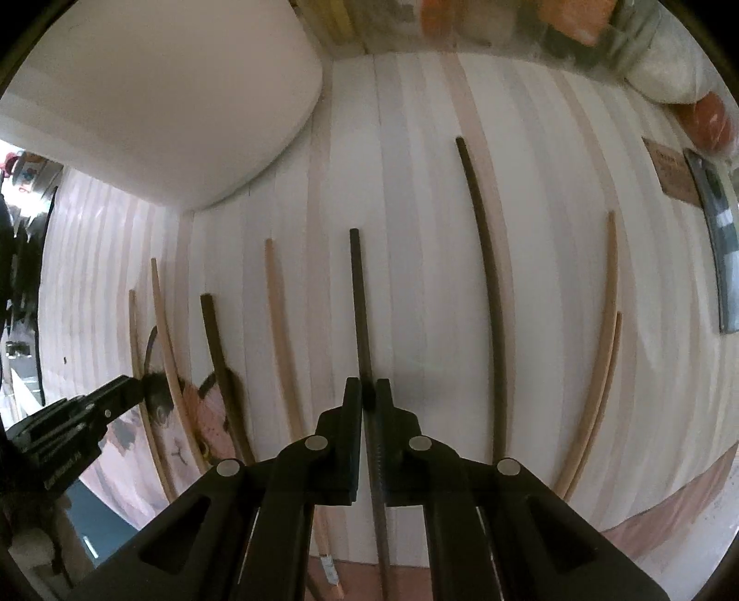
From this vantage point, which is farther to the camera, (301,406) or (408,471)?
(301,406)

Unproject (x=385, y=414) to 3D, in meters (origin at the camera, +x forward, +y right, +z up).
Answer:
(0.089, 0.006, -0.032)

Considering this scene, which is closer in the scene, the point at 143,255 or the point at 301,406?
the point at 301,406

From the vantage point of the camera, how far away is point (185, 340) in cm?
14.9

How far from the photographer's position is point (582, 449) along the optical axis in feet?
0.348

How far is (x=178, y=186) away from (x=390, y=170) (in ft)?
0.367

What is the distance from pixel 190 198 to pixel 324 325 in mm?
107

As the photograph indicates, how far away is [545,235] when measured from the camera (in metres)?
0.114

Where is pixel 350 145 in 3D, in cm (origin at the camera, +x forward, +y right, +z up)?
(13.2, -0.9, 9.0)

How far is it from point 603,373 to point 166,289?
26.0 centimetres

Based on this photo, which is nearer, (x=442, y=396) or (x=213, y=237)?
(x=442, y=396)

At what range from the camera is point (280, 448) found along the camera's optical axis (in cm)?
13.6

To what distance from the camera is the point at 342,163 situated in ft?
0.436

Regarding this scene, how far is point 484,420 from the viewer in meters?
0.118

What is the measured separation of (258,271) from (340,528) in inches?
5.89

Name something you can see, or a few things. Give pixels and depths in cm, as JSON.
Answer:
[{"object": "dark brown chopstick", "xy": [359, 301], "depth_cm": 13.0}]

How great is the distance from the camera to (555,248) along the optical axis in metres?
0.113

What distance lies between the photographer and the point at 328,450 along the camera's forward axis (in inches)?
2.77
